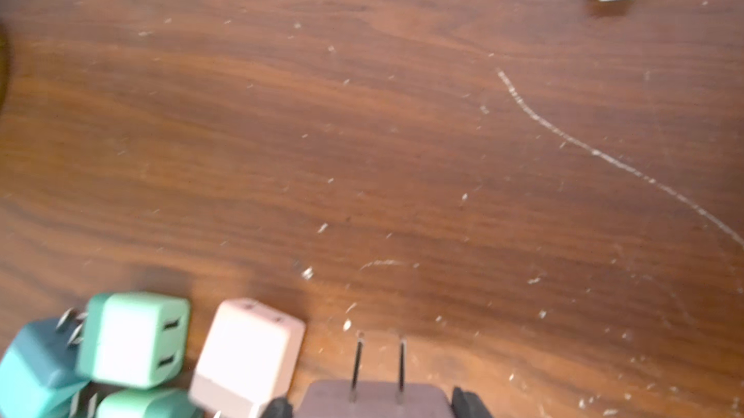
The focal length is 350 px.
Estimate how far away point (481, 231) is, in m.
0.176
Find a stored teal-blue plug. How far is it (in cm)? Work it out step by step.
Position in the image: (33, 386)
Edge pixels: (17, 333), (65, 415)
Apparent size = sqrt((65 - 17)^2 + (415 - 333)^2) = 95 px
Physical size ≈ 5.1 cm
Depth = focal length * physical size / apparent size = 350 * 5.1 / 95 = 18.8 cm
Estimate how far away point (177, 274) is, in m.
0.215
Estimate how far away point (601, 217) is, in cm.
16.4
